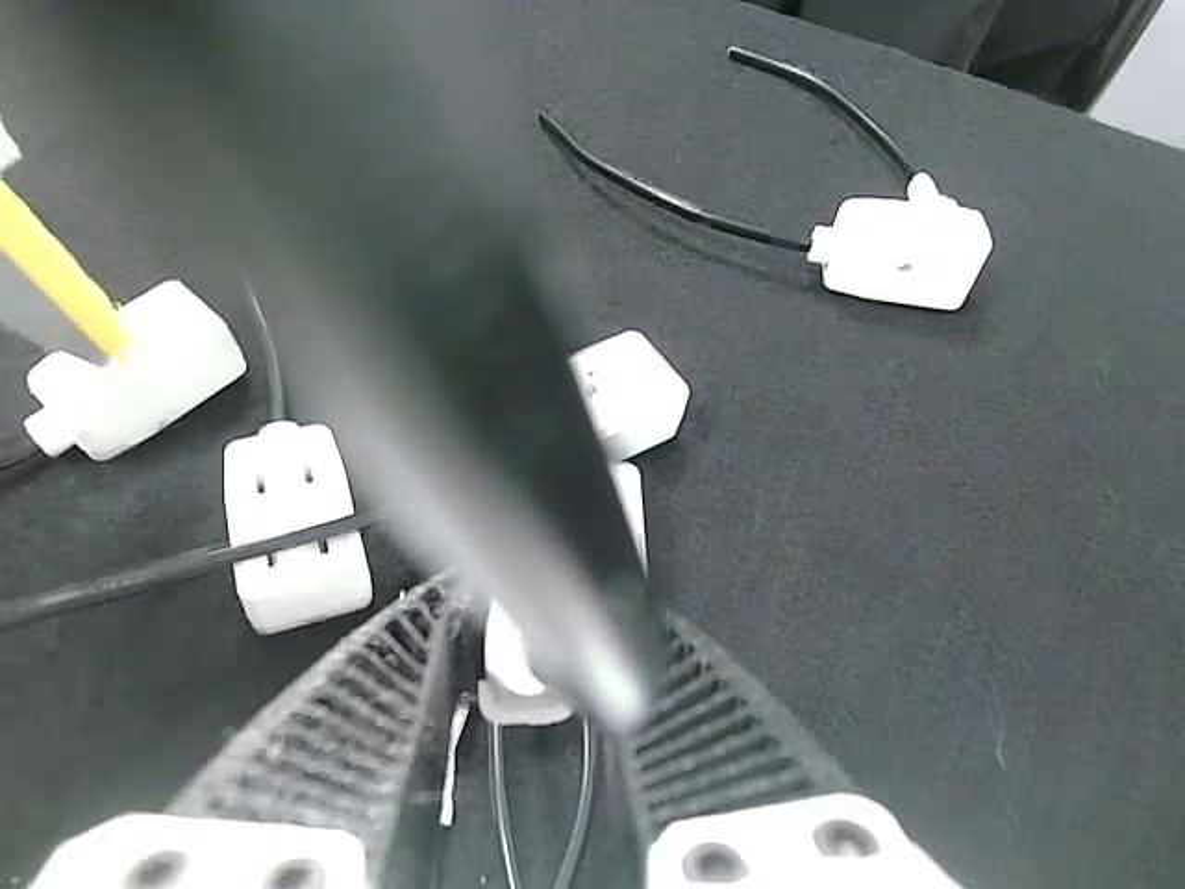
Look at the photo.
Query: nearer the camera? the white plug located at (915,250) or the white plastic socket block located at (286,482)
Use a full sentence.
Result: Comparing the white plug located at (915,250) and the white plastic socket block located at (286,482), the smaller distance from the camera belongs to the white plastic socket block.
